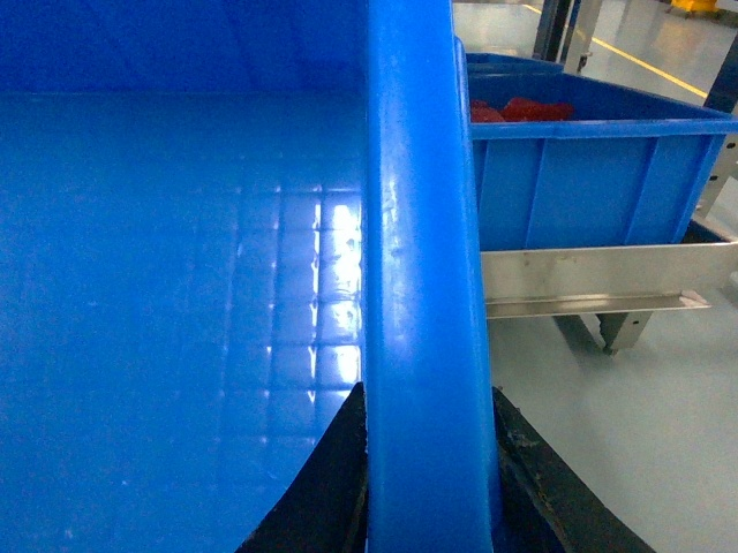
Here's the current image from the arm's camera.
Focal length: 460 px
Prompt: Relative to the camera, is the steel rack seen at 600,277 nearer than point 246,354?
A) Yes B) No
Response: B) No

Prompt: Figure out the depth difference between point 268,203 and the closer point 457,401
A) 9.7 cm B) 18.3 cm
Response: B) 18.3 cm

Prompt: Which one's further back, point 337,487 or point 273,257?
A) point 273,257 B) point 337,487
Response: A) point 273,257

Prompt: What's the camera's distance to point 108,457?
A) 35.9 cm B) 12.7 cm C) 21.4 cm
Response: C) 21.4 cm

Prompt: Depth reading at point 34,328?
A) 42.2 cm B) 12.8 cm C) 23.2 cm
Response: C) 23.2 cm

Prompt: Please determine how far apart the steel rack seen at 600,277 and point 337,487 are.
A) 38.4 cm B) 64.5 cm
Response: B) 64.5 cm

